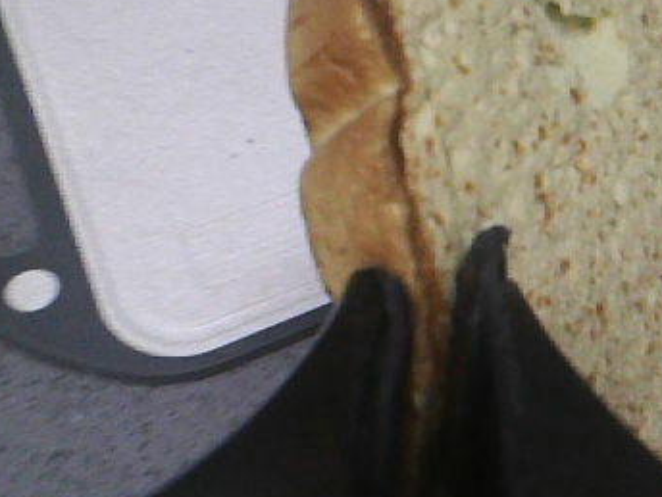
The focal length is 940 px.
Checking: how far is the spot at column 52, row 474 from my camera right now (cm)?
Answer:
The depth is 29.9 centimeters.
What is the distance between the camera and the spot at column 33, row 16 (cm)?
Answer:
The spot at column 33, row 16 sits about 38.5 centimeters away.
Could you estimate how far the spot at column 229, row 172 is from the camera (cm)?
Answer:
34.5 centimeters.
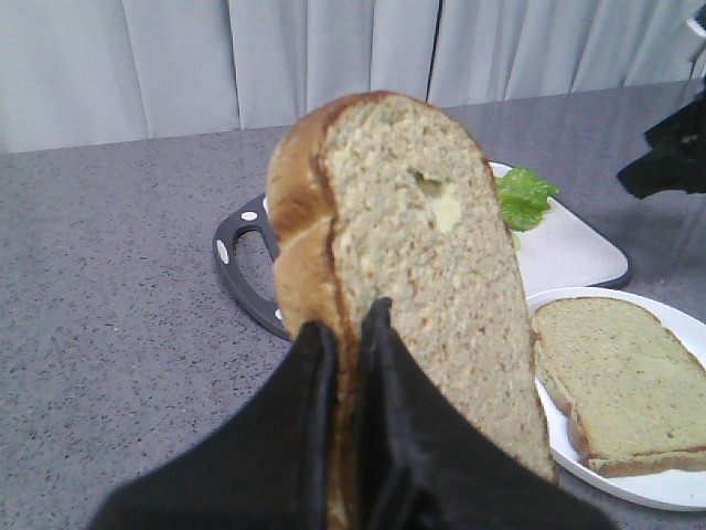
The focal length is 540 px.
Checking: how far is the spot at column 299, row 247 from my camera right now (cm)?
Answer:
The depth is 12.6 centimeters.
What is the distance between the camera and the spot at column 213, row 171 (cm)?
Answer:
The spot at column 213, row 171 sits about 62.6 centimeters away.
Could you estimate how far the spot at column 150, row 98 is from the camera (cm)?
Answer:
66.6 centimeters.
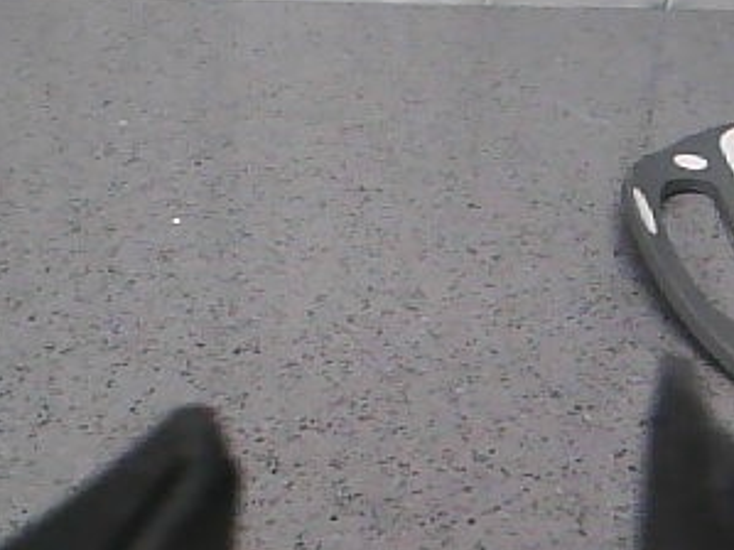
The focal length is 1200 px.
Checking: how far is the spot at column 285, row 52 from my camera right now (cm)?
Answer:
The depth is 67.4 centimeters.
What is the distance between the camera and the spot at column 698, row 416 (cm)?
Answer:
The spot at column 698, row 416 sits about 11.6 centimeters away.
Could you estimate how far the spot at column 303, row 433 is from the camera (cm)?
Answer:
39.5 centimeters.
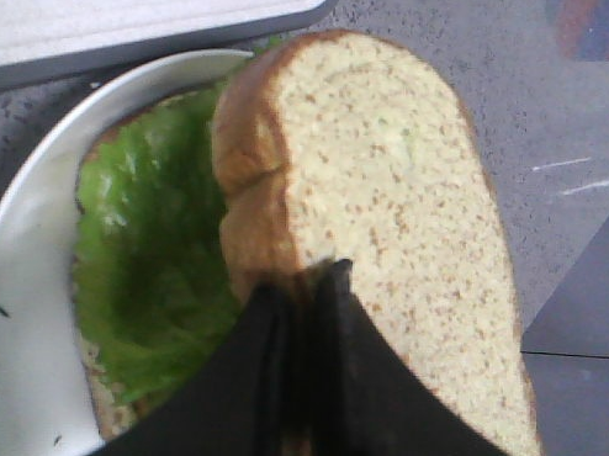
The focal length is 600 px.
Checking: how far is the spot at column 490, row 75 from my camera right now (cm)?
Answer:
The depth is 35.6 centimeters.
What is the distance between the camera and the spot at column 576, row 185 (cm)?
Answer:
The spot at column 576, row 185 sits about 44.0 centimeters away.
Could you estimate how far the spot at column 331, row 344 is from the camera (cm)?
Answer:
10.2 centimeters.
